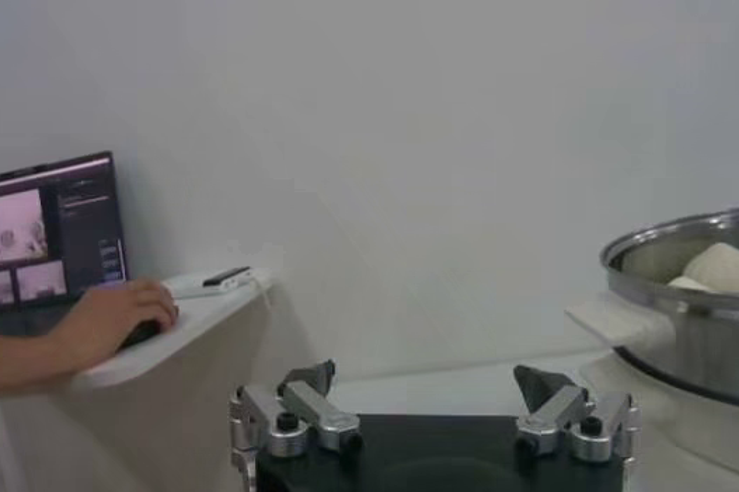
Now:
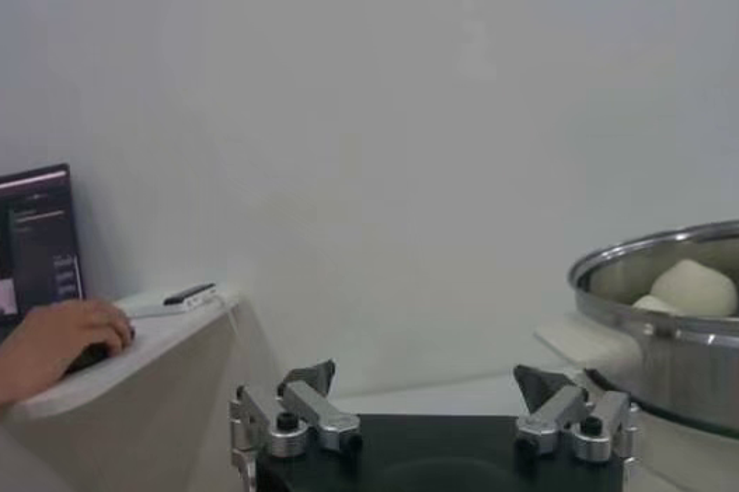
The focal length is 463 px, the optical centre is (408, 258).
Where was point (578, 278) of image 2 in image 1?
[611, 259]
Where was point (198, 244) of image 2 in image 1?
[234, 228]
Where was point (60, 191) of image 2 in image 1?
[105, 177]
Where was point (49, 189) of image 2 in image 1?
[94, 176]
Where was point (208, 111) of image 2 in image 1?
[243, 98]
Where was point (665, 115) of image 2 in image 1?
[699, 97]
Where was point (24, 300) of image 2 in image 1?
[72, 281]
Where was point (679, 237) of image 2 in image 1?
[713, 220]
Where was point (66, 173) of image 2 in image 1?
[109, 160]
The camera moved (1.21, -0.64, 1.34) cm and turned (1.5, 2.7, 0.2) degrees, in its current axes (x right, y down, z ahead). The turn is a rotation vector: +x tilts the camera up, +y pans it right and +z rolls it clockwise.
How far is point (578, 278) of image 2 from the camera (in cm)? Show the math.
Same point in image 1: (611, 259)
Lens distortion: small
Without the rotation = (611, 259) rotated by (-1.5, -2.7, -0.2) degrees = (586, 270)
Shift in x = 586 − 578 = 8 px, too small to triangulate
Depth by eye ≈ 41.1 cm
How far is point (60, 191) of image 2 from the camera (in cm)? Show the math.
Same point in image 1: (105, 177)
Lens distortion: small
Without the rotation = (105, 177) rotated by (-1.5, -2.7, -0.2) degrees = (74, 188)
Shift in x = 74 − 60 = 14 px
Pixels from centre = 74 − 408 = -334 px
Depth = (focal length × move right − pixels from centre × move ahead) ÷ shift = (463 × 1.21 − (-334) × 1.34) ÷ 14 = (560.23 − (-447.56)) ÷ 14 = 1007.79 ÷ 14 = 72.0 cm
